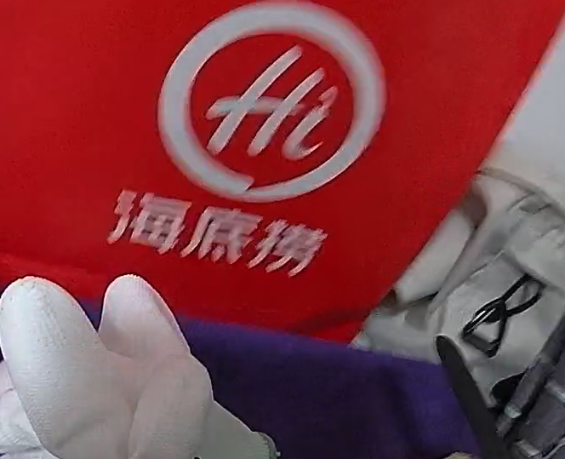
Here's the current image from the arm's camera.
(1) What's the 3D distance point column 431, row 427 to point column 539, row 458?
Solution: 9.0cm
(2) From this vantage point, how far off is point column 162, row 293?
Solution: 24.9cm
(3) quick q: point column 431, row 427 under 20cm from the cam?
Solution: no
